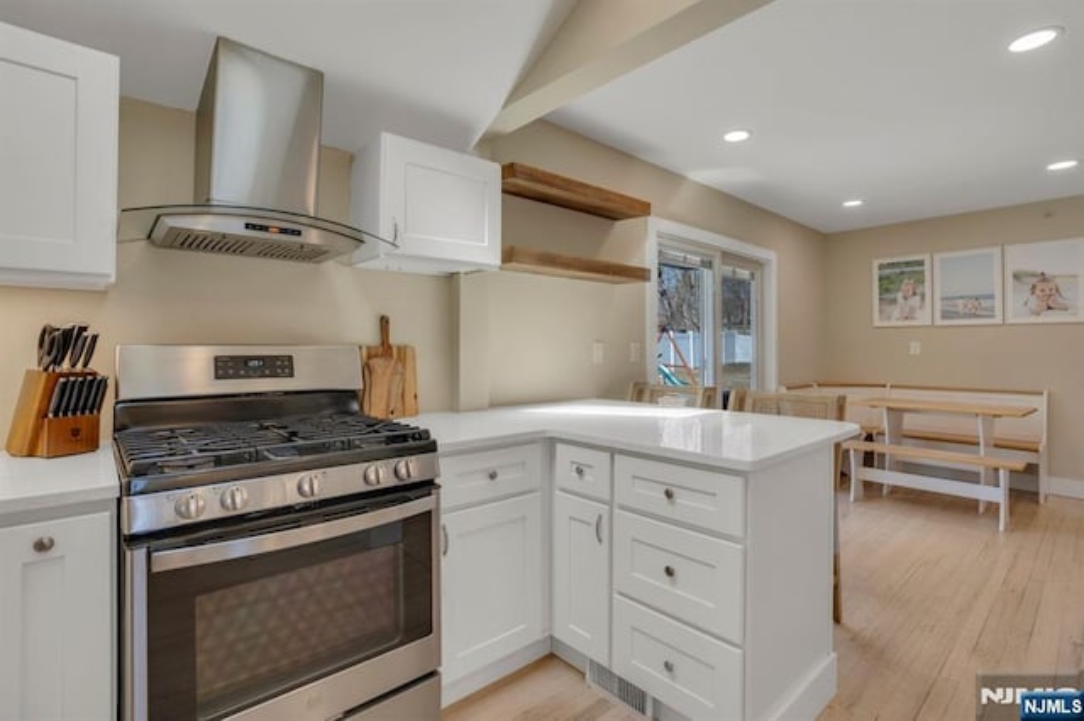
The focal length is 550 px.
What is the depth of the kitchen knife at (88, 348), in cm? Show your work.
Opposite edges: (94, 332), (84, 368)
Physical size across the line of sight ≈ 10.7 cm
Apparent size = √((94 - 84)² + (368 - 332)²) = 37 px
Distance = focal length × physical size / apparent size = 550 × 10.7 / 37 = 159.1 cm
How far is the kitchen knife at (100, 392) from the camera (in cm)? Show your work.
Opposite edges: (104, 375), (96, 413)
Physical size across the line of sight ≈ 10.7 cm
Apparent size = √((104 - 96)² + (413 - 375)²) = 39 px
Distance = focal length × physical size / apparent size = 550 × 10.7 / 39 = 150.9 cm
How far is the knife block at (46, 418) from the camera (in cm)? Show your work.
Opposite edges: (6, 451), (107, 378)
Physical size across the line of sight ≈ 32.5 cm
Apparent size = √((107 - 6)² + (451 - 378)²) = 125 px
Distance = focal length × physical size / apparent size = 550 × 32.5 / 125 = 143.0 cm
